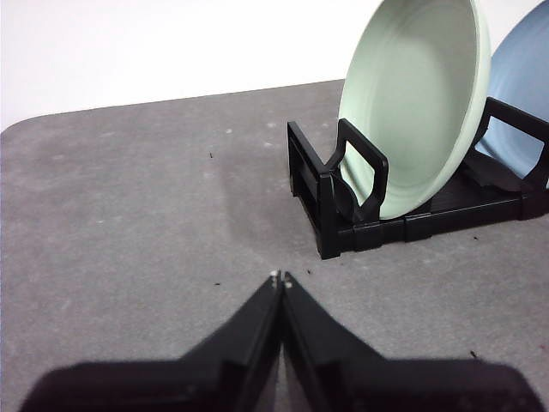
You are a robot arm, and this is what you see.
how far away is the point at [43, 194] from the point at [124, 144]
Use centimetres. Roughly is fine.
Around 14 cm.

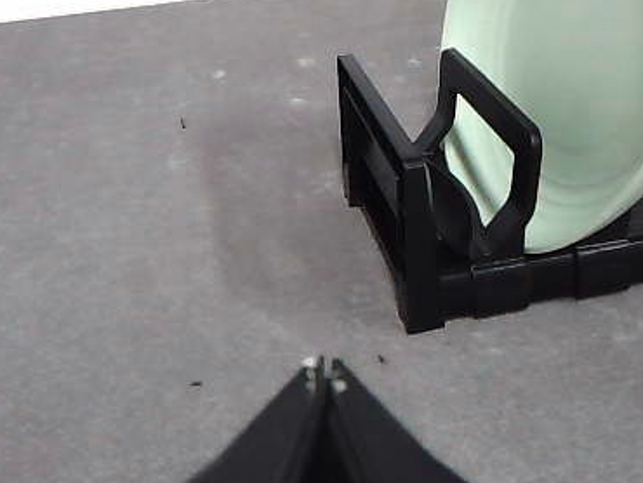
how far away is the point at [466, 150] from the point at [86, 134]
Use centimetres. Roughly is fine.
Around 26 cm.

